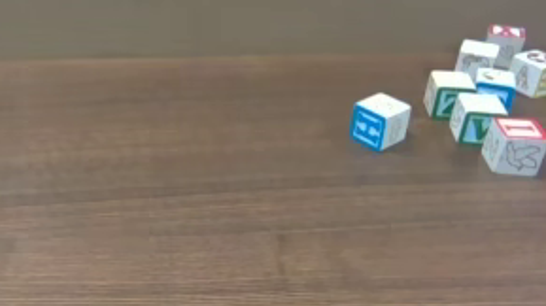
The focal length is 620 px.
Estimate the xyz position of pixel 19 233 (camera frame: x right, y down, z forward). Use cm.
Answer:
(-16.2, 5.2, 37.1)

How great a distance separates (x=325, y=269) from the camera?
372 millimetres

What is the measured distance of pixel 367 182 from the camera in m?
0.455

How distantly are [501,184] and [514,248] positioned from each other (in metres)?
0.071

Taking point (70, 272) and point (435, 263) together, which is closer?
point (70, 272)

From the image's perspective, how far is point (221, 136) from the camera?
1.621ft

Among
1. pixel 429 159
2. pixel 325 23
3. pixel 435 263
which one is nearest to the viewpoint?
pixel 435 263

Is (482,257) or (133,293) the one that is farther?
(482,257)

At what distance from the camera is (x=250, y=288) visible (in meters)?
0.353

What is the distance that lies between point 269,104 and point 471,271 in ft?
0.747

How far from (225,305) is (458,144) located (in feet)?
0.835

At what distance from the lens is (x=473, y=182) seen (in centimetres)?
46.7

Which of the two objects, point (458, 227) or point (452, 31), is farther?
point (452, 31)

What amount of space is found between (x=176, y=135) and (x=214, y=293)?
180 mm

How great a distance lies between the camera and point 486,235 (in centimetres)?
41.6

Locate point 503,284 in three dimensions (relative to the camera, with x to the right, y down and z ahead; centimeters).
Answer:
(12.8, 7.5, 37.8)

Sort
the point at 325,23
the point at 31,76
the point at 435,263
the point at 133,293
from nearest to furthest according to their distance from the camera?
the point at 133,293
the point at 435,263
the point at 31,76
the point at 325,23

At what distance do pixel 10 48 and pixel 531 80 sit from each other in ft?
1.601

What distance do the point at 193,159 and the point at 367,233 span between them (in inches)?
5.43

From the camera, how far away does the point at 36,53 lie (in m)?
0.598

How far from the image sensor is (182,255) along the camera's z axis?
1.209 ft

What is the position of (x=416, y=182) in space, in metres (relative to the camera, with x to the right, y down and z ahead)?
(0.098, 0.021, 0.461)

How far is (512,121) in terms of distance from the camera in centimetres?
48.4
